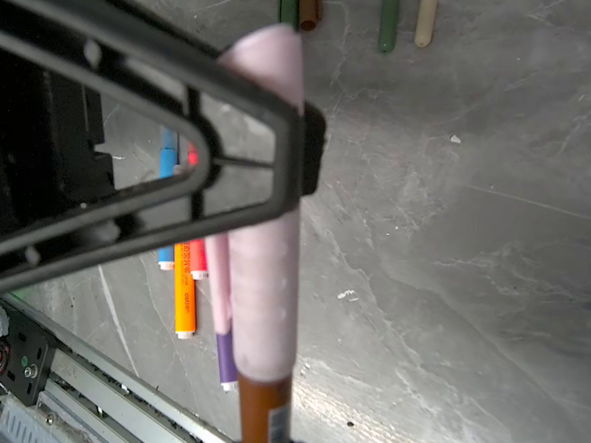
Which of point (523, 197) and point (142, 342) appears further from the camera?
point (142, 342)

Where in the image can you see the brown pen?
(257, 413)

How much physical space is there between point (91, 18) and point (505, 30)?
26.4 cm

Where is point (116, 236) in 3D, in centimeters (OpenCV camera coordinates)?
(-3.0, 0.2, 6.3)

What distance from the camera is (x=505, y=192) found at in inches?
9.36

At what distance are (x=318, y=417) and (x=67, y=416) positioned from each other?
25.3cm

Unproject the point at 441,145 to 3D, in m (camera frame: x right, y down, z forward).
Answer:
(0.090, -0.044, 0.256)

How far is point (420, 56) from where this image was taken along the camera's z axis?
271 millimetres

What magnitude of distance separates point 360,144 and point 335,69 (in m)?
0.058

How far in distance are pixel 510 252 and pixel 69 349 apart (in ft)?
1.278

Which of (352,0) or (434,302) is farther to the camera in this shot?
(352,0)

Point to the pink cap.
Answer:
(267, 280)

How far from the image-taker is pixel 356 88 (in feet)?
0.935

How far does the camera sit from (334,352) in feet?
0.854

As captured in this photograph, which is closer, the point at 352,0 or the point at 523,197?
the point at 523,197

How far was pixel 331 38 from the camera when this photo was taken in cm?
29.9

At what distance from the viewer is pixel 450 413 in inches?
8.99

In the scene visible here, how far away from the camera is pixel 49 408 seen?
1.178 feet

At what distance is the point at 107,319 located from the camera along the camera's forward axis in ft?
1.151
